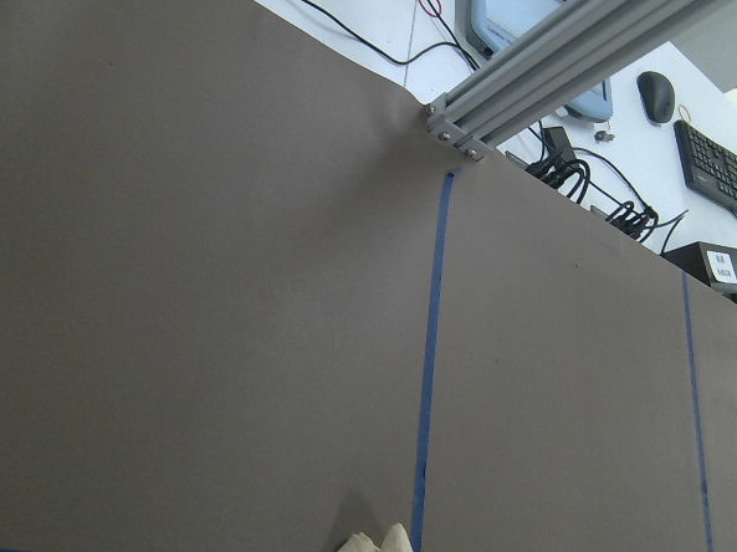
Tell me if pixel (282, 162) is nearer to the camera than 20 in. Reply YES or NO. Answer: YES
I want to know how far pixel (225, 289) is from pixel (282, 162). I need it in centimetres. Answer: about 11.0 cm
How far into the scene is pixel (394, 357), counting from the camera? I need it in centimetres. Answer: about 42.9 cm
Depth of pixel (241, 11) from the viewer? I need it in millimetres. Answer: about 442 mm
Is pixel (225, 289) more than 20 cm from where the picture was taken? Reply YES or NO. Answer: YES
